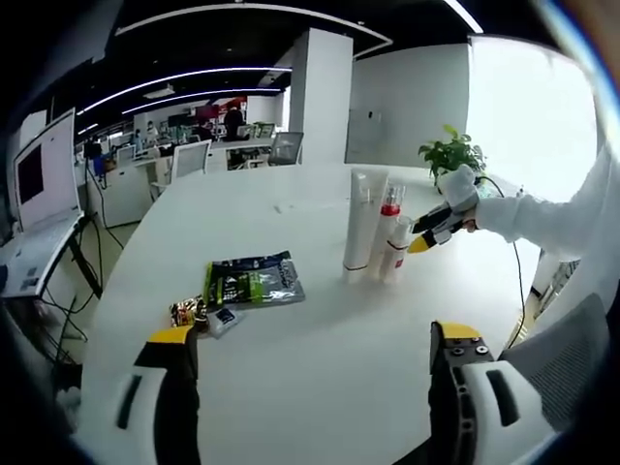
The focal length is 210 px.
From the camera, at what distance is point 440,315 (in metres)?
0.262

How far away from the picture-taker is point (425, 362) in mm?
195

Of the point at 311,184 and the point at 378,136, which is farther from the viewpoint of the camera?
the point at 378,136

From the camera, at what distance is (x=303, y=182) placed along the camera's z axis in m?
0.814

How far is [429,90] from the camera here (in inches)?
78.65

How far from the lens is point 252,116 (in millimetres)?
4320

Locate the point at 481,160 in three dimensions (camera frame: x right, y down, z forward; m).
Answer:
(0.884, -0.378, 0.750)

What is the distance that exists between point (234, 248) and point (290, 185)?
440 millimetres

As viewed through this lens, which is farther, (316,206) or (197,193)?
(197,193)

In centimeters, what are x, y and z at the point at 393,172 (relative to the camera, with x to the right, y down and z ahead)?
(49.0, -36.3, 114.5)

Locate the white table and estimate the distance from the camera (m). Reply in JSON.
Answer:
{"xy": [320, 387], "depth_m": 0.179}

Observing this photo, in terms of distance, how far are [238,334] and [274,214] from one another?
35.9 cm

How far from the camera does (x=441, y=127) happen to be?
6.716 feet

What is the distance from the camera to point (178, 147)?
1.229 meters

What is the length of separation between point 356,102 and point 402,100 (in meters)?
1.167

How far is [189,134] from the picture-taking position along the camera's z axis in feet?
10.007

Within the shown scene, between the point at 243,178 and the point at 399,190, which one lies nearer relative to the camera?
the point at 399,190

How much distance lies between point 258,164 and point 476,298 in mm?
2422

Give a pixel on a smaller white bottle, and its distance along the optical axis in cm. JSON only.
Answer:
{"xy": [396, 247], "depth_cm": 28.4}
